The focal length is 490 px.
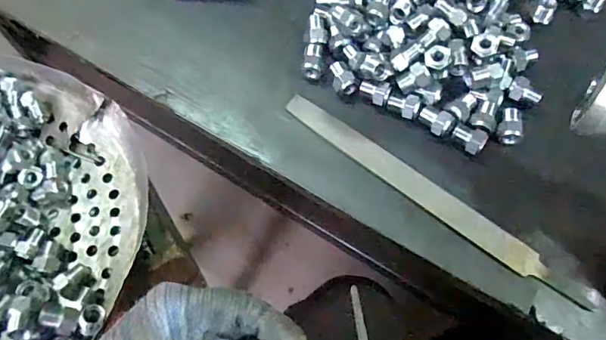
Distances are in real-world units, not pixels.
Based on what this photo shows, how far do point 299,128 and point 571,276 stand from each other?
259 mm

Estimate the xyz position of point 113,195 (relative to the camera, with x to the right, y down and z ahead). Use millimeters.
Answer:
(-186, 25, 487)

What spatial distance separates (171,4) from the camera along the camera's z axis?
0.558 metres

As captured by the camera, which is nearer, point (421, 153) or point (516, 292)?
point (516, 292)

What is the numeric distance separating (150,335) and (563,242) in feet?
1.084

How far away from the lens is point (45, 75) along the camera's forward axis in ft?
1.694

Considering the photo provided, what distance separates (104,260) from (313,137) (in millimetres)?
225

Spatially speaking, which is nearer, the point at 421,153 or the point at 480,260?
the point at 480,260

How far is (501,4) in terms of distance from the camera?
45.9cm

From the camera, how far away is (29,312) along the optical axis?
38.7 centimetres

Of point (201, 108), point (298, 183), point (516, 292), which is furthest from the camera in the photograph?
point (201, 108)

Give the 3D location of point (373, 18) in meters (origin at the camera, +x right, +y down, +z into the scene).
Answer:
(0.068, -0.146, 0.469)

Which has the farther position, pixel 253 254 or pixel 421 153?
pixel 253 254

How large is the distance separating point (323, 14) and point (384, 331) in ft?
1.170

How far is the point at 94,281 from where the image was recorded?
0.449 meters

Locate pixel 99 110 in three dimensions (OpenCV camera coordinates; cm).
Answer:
(-20.7, -6.0, 50.7)

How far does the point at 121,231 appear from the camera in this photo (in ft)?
1.545

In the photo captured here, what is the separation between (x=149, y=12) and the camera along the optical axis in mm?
559

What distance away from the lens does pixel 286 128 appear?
44.9cm

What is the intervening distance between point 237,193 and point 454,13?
0.666 metres

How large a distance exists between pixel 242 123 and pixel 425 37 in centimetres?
18.5

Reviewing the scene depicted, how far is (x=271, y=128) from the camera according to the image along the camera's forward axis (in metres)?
0.453

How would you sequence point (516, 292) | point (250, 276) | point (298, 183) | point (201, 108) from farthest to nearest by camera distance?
point (250, 276) → point (201, 108) → point (298, 183) → point (516, 292)
